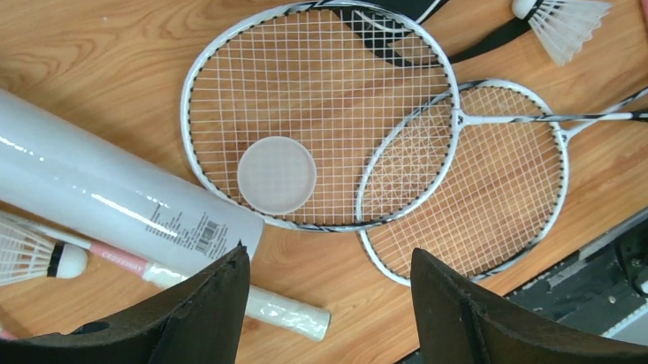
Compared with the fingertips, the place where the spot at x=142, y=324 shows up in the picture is lower.
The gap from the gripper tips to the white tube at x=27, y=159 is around 0.210 m.
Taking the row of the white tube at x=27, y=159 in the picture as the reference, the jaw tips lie below it.
